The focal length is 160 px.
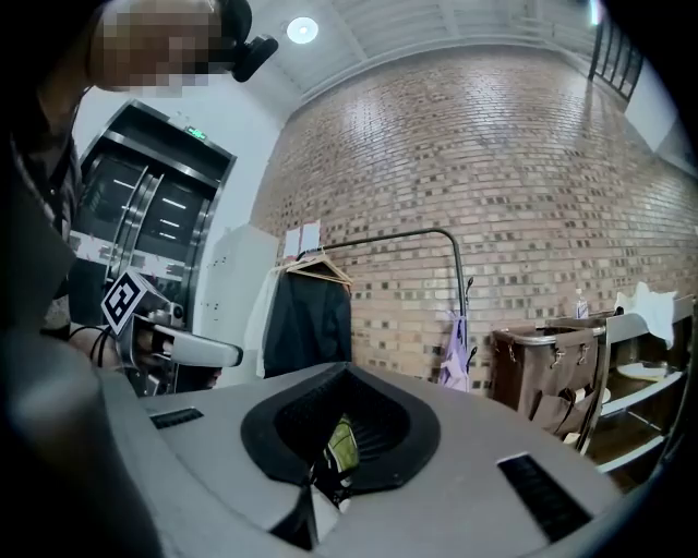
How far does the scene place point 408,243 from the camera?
1013 mm

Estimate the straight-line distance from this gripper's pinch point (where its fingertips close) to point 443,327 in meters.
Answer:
0.919

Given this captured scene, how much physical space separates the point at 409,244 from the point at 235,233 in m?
1.601

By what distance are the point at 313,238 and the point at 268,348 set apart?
39.36 inches

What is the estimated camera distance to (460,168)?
2.965ft

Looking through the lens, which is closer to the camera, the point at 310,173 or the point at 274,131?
the point at 310,173

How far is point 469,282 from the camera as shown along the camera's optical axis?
0.621 metres

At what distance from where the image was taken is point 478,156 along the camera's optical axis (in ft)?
2.770

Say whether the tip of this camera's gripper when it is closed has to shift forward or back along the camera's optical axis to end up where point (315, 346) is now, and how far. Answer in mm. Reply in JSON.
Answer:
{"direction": "forward", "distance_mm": 795}

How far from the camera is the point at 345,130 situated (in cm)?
160.6

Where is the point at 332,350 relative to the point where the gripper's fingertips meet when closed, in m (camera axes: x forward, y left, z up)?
(0.847, 0.093, -0.384)

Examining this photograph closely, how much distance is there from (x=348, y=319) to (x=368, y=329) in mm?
145

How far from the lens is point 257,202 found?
2257 millimetres

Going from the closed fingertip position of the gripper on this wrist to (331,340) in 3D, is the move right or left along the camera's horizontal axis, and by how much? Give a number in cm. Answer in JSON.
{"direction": "left", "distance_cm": 10.0}

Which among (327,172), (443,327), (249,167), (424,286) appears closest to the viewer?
(443,327)

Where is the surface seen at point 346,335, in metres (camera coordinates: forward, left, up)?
(1.002, 0.014, -0.355)

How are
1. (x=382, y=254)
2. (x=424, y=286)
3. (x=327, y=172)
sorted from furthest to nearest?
(x=327, y=172) > (x=382, y=254) > (x=424, y=286)

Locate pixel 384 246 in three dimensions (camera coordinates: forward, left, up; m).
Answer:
(1.093, -0.243, 0.216)

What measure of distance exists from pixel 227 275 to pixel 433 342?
67.51 inches

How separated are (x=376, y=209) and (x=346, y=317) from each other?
0.812 m

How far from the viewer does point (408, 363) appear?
874mm

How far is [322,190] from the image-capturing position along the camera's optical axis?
1.531 m

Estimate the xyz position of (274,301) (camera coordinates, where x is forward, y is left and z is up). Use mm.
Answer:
(855, 407, -125)

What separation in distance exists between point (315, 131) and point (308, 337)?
2.737 metres

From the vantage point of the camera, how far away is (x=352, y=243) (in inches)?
38.60

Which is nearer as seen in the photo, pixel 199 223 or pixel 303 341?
pixel 303 341
